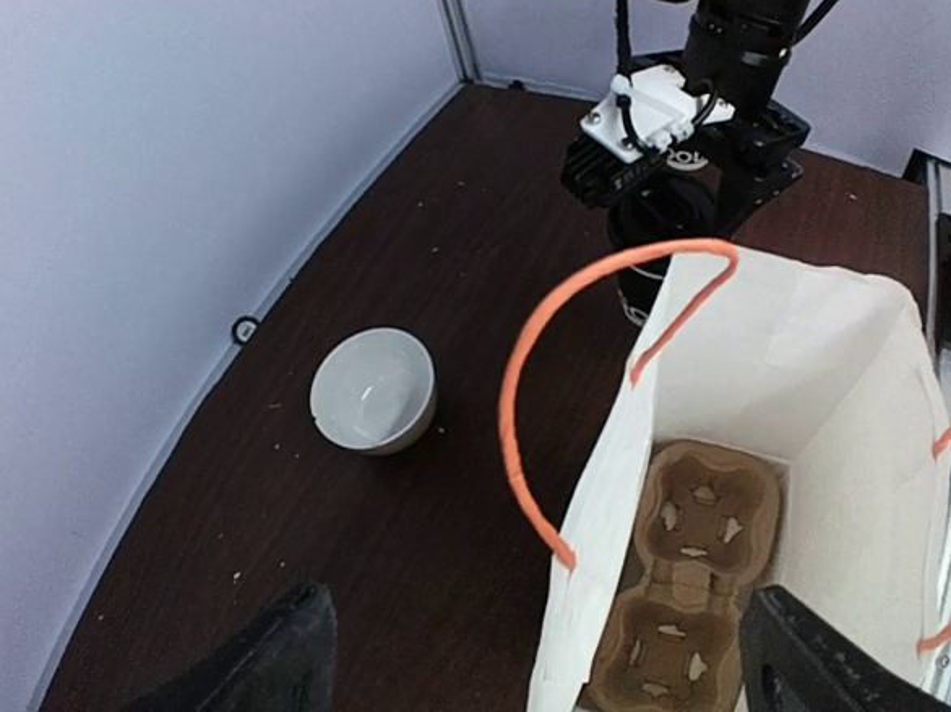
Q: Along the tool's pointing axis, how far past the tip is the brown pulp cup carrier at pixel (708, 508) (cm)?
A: 25.8cm.
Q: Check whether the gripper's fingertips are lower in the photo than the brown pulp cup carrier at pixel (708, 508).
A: Yes.
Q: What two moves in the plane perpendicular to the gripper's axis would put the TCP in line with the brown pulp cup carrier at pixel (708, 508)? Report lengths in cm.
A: It's 13.7cm to the right and 20.8cm down in the gripper's frame.
